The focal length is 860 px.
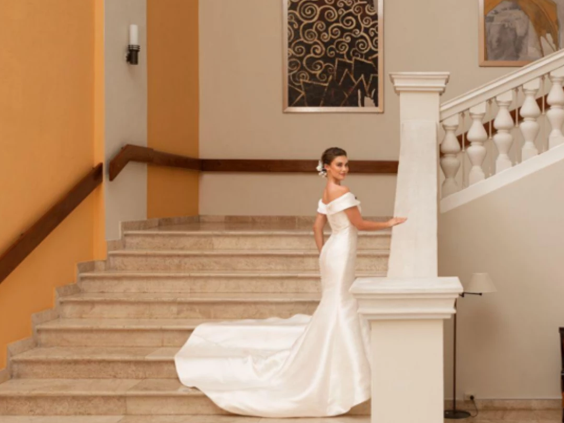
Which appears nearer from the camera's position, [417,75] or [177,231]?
[417,75]

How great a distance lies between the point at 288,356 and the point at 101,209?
248 cm

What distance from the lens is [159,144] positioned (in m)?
8.33

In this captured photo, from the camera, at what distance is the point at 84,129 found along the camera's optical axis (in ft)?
22.1

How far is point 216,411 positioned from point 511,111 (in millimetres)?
3555

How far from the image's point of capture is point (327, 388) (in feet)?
16.2

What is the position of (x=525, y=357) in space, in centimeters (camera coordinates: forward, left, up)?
(689, -199, -120)

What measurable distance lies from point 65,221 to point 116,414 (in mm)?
1785

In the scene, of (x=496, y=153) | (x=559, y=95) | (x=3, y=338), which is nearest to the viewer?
(x=3, y=338)

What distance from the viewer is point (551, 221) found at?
6.81 meters

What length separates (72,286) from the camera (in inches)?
256

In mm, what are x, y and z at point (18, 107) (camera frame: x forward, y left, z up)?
(5778, 1693, 668)

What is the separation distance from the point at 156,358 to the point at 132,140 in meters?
2.64

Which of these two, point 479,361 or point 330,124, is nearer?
point 479,361

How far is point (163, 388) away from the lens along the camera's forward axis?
5187 millimetres

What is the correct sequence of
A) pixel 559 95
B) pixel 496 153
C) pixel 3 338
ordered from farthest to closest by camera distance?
pixel 496 153 > pixel 559 95 > pixel 3 338

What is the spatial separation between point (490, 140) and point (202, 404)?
16.5 feet

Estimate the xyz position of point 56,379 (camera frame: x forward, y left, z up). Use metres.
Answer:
(5.58, 1.40, -1.05)

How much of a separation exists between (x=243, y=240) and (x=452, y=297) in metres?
4.30

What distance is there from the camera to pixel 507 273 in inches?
271

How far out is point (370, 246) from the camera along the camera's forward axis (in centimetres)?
693

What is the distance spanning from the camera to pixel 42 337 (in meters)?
5.96
